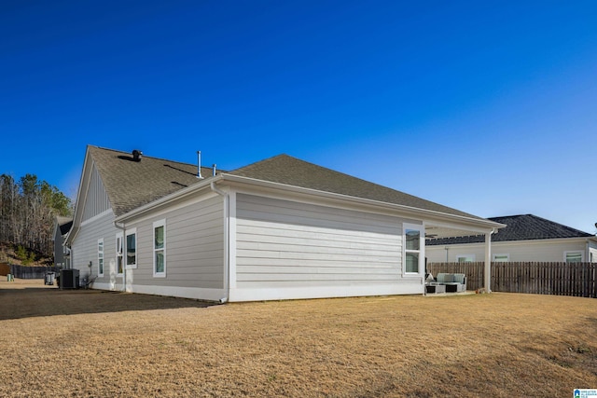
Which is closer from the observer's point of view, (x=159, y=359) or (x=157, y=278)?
(x=159, y=359)

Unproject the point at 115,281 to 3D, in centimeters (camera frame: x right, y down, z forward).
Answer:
(-737, 330, 1552)

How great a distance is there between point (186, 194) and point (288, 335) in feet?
20.3

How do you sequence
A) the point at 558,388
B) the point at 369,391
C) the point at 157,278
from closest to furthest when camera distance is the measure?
the point at 369,391, the point at 558,388, the point at 157,278

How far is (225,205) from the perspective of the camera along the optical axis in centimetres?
907

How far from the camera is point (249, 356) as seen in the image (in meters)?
4.04

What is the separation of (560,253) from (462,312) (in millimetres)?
16934

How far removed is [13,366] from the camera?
364cm

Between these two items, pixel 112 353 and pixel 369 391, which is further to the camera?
pixel 112 353

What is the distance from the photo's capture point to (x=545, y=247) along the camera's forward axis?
2144 cm

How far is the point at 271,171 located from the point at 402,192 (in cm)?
661

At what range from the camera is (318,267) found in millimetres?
10695

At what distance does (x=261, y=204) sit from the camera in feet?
31.6

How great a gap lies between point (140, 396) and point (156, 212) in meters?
10.1

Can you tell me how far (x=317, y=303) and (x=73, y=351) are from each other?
19.5ft

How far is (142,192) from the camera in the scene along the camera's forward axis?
52.2 feet

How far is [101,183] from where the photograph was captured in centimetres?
1689

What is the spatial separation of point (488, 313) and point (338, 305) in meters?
3.13

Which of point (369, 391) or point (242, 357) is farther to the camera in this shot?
point (242, 357)

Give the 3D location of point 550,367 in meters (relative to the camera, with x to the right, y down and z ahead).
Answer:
(2.91, 1.95, 4.45)

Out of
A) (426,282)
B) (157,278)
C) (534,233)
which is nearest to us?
(157,278)

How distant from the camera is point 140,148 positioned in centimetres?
1923

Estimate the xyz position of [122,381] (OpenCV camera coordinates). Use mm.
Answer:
(-1480, 1539, 3246)
